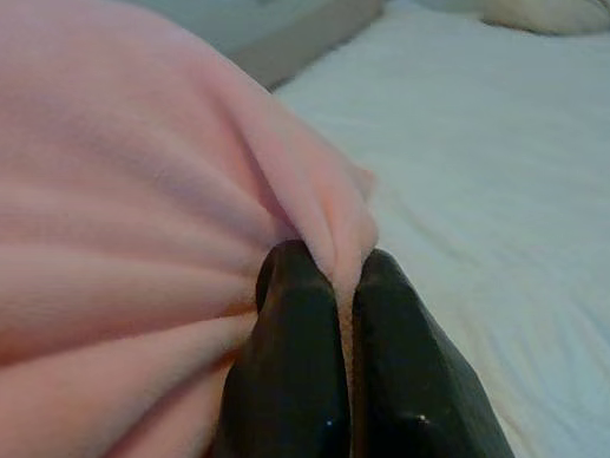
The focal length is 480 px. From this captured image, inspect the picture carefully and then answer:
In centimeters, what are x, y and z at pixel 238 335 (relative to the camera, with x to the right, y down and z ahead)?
(-1.2, 1.9, 8.6)

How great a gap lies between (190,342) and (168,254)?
1.9 centimetres

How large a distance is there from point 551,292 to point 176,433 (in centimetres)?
28.2

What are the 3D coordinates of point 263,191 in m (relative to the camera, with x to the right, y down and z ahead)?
(-0.009, -0.008, 0.103)

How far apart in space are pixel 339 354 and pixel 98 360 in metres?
0.03

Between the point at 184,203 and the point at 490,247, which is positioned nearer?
the point at 184,203

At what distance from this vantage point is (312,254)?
83 millimetres

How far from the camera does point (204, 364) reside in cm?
7.8

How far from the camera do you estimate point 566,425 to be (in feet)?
0.73

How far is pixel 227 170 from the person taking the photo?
0.339 ft

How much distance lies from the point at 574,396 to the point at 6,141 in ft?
0.84

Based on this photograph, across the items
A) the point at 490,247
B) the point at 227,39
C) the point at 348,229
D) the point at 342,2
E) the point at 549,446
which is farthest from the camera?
the point at 342,2

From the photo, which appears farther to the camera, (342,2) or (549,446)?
(342,2)

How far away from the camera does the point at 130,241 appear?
0.279ft

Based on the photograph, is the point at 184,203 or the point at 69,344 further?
the point at 184,203

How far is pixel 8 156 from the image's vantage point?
7.9 centimetres

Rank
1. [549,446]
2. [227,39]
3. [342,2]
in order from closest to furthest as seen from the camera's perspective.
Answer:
[549,446]
[227,39]
[342,2]

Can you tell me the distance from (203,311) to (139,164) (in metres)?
0.03

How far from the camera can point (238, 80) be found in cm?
11.3

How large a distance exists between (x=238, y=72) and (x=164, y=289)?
2.37 inches

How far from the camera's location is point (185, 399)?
73 millimetres

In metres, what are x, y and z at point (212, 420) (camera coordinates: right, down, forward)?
(-0.014, 0.029, 0.071)

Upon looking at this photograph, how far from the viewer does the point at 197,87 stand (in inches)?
4.25
